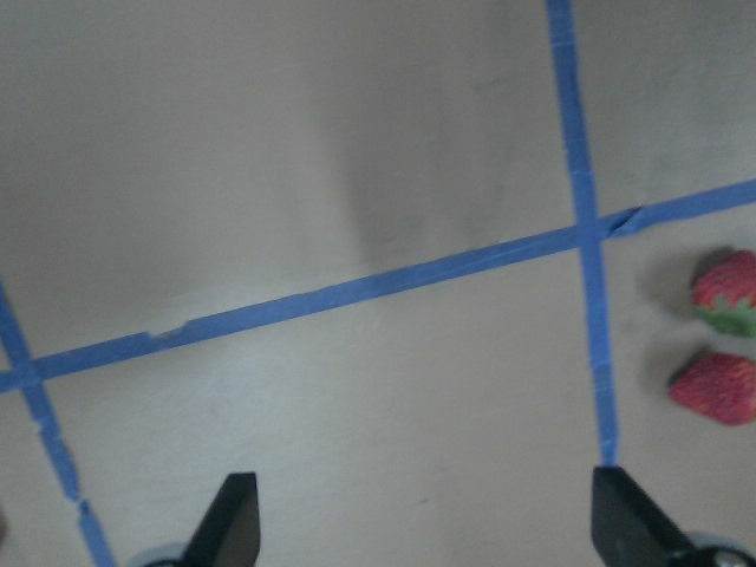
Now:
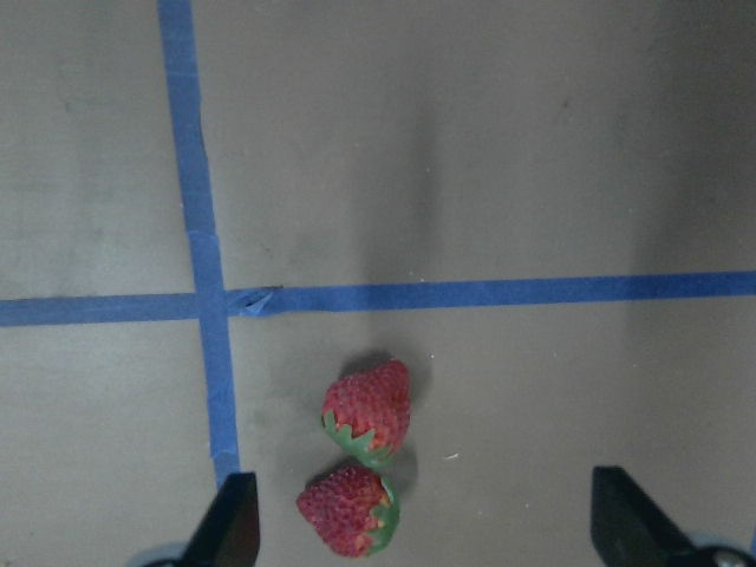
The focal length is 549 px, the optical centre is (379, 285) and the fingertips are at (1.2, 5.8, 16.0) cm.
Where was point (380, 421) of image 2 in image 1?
out of view
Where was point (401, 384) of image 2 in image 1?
out of view
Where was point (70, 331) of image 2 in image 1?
[478, 278]
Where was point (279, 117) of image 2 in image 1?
[639, 61]
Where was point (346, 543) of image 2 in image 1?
[742, 410]
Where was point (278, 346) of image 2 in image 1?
[642, 258]
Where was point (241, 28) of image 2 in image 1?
out of view
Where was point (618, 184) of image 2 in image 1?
out of view
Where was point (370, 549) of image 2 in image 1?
out of view
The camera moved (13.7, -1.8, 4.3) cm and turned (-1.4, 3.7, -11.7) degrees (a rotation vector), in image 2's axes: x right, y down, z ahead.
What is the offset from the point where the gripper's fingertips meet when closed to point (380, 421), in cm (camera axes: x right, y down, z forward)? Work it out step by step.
Match in image 1: out of view, so can't triangulate
Depth by eye ≈ 18.4 cm
Right of the camera = (x − centre x) × depth / focal length = (380 − 379) × 18.4 / 549 = 0.0 cm
Down from the camera = (y − centre y) × depth / focal length = (421 − 285) × 18.4 / 549 = 4.6 cm
From the fingertips = (right, down, depth) − fingertips = (0.0, 4.6, 18.4) − (1.2, 5.8, 16.0) = (-1.2, -1.2, 2.4) cm
Is that point where the fingertips would close? no
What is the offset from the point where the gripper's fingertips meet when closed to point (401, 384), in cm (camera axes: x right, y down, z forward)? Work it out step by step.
Match in image 1: out of view, so can't triangulate
Depth by eye ≈ 19.5 cm
Right of the camera = (x − centre x) × depth / focal length = (401 − 379) × 19.5 / 549 = 0.8 cm
Down from the camera = (y − centre y) × depth / focal length = (384 − 285) × 19.5 / 549 = 3.5 cm
From the fingertips = (right, down, depth) − fingertips = (0.8, 3.5, 19.5) − (1.2, 5.8, 16.0) = (-0.4, -2.3, 3.5) cm
Is that point where the fingertips would close? no
